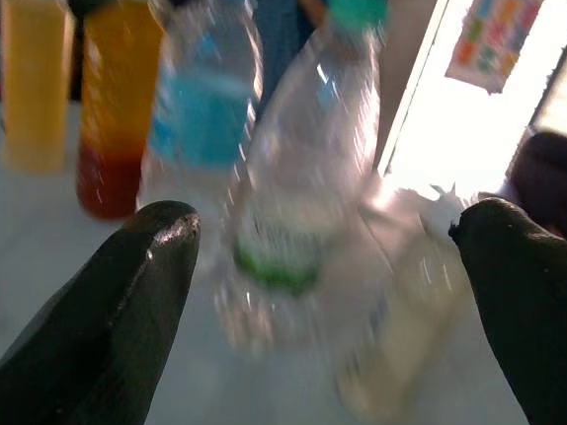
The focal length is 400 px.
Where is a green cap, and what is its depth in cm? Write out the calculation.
Location: (358, 8)
Edge pixels: (329, 6), (385, 6)
Apparent size = 385 - 329 = 56 px
True size ≈ 3.0 cm
Distance = focal length * true size / apparent size = 400 * 3.0 / 56 = 21.4 cm
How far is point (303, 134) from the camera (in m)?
0.224
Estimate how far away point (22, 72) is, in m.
0.360
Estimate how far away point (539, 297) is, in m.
0.068
